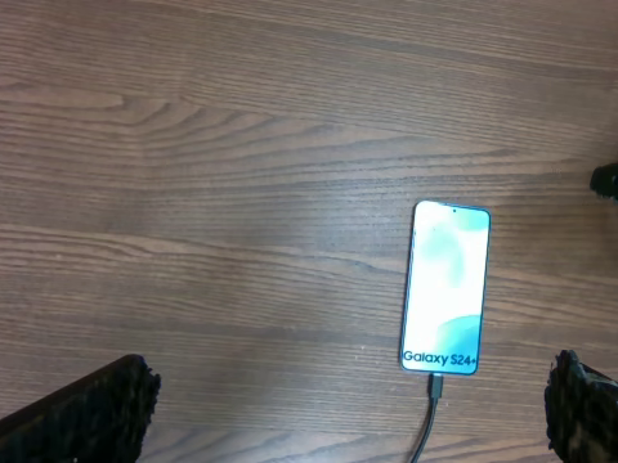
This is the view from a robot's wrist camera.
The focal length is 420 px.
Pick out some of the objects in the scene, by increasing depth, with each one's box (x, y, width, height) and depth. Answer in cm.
- black charging cable: [411, 373, 33, 90], 39.1 cm
- white smartphone: [400, 201, 92, 173], 39.8 cm

